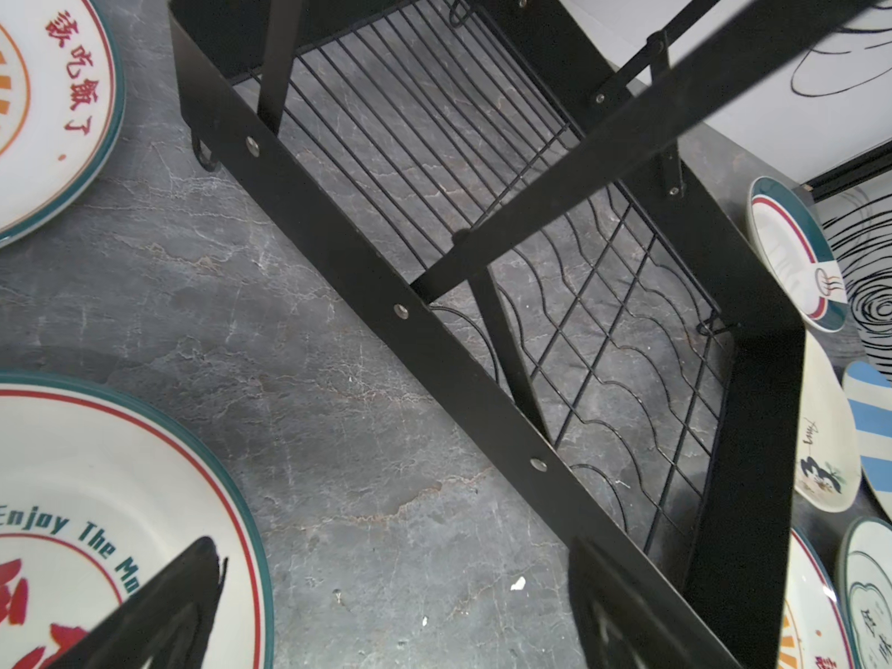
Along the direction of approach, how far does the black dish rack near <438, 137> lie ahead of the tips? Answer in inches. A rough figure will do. 10
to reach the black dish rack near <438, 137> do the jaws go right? Yes.
